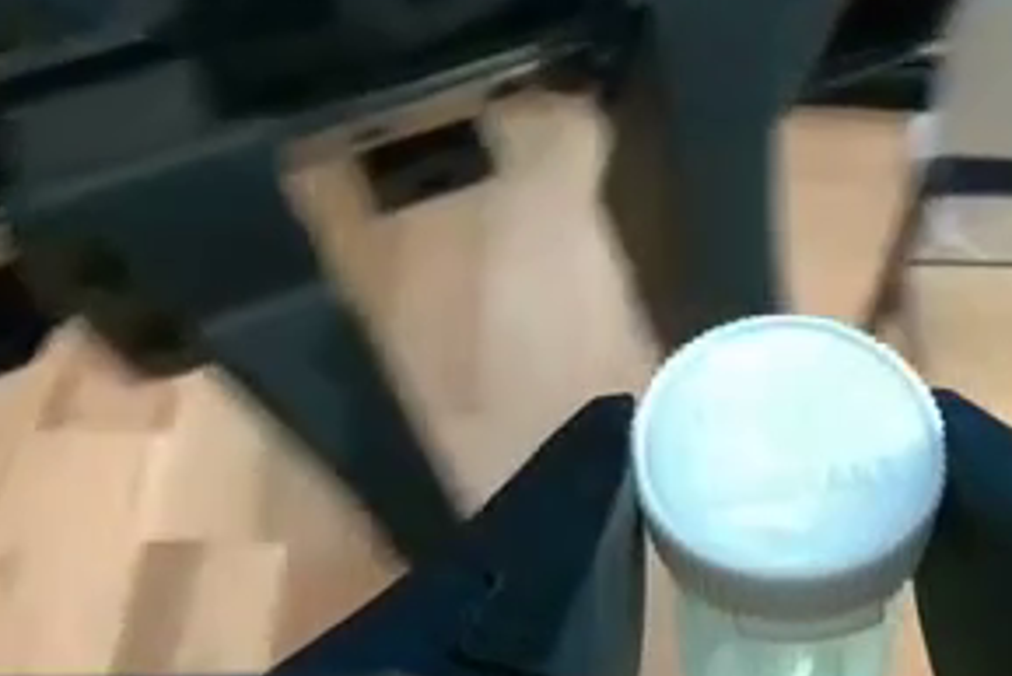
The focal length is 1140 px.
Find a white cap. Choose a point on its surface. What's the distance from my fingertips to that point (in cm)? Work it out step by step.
Where the fingertips would meet: pixel (785, 439), depth ≈ 10.9 cm
White cap: pixel (786, 443), depth ≈ 9.2 cm
Forward = object depth − fingertip depth = 9.2 − 10.9 = -1.7 cm
Right of the fingertips ≈ -0.2 cm
Down from the fingertips ≈ -0.3 cm
Distance = √(forward² + right² + down²) = √((-1.7)² + (-0.2)² + (-0.3)²) = 1.7 cm
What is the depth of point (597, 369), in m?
0.418
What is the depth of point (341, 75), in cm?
14.5
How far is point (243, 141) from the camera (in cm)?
13.2
